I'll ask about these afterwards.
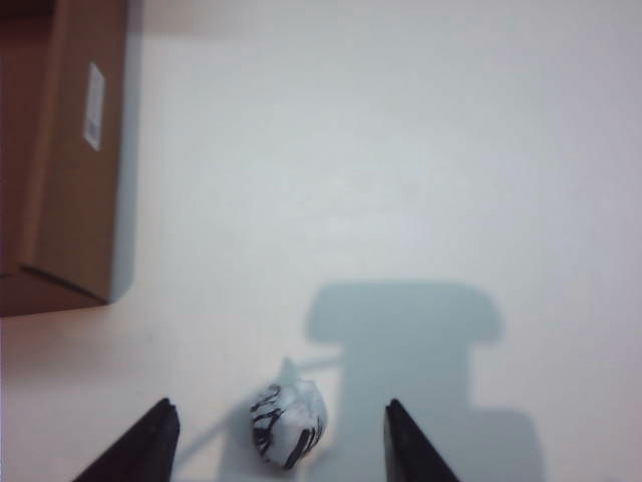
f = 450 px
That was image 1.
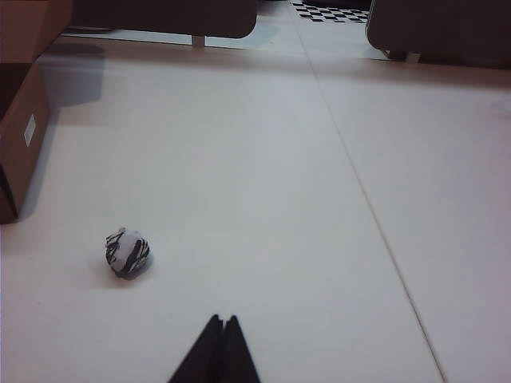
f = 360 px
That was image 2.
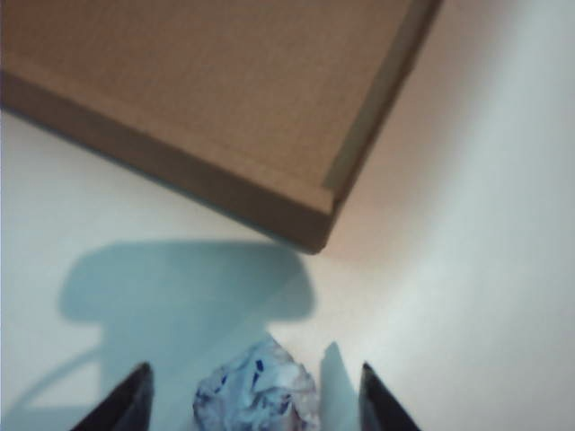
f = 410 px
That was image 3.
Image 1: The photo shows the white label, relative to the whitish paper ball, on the left.
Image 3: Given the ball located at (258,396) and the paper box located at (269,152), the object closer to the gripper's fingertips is the ball.
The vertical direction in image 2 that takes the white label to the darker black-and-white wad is down.
